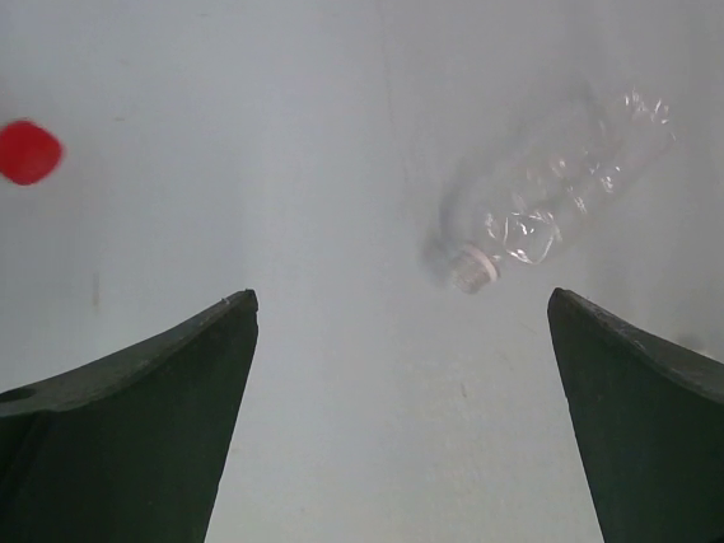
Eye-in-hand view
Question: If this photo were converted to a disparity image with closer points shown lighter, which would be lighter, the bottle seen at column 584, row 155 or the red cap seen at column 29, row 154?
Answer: The red cap

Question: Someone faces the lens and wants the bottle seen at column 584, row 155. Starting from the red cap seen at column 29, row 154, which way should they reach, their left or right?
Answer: Left

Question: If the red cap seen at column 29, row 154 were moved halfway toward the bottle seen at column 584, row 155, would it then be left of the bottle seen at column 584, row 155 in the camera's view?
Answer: Yes

